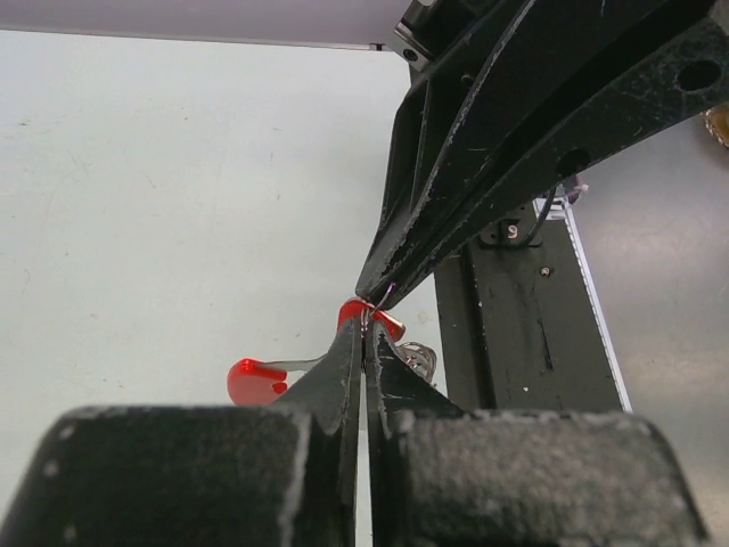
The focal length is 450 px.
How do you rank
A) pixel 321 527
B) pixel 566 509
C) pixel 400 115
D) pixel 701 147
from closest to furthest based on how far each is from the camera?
pixel 566 509
pixel 321 527
pixel 400 115
pixel 701 147

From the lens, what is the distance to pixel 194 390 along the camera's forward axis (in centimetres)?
38.3

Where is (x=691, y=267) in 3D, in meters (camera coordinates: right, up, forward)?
(0.361, 0.011, 0.491)

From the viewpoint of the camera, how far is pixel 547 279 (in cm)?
46.5

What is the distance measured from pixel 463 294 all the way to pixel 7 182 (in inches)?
19.51

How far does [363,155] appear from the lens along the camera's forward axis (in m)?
0.533

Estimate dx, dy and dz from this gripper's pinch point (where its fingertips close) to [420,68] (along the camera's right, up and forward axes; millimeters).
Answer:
(22, 97, 20)

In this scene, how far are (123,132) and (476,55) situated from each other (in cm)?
50.6

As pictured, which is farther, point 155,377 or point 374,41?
point 374,41

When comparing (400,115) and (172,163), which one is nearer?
(400,115)

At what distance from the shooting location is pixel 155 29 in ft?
2.124

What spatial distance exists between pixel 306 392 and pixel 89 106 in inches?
23.36

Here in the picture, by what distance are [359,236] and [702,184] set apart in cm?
44.5

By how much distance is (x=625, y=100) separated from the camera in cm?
10.9

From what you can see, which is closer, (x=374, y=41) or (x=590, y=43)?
(x=590, y=43)

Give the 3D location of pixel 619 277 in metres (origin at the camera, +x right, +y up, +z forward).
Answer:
(0.271, -0.001, 0.478)

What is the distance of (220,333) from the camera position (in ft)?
1.345

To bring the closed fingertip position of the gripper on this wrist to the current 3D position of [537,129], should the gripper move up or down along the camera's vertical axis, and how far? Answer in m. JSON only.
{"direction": "up", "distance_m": 0.059}

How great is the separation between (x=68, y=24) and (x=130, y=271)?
46.1 cm

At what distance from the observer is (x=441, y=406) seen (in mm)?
80

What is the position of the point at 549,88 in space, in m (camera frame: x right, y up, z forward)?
(0.046, 0.048, 0.113)

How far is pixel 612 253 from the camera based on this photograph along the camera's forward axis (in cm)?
49.3

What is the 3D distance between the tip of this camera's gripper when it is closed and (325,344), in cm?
27.1

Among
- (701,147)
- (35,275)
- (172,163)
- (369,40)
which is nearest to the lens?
(35,275)

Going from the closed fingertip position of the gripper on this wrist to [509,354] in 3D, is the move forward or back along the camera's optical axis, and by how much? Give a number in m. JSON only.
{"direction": "forward", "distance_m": 0.273}

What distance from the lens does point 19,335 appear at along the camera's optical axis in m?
0.392

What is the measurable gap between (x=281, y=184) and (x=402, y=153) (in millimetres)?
352
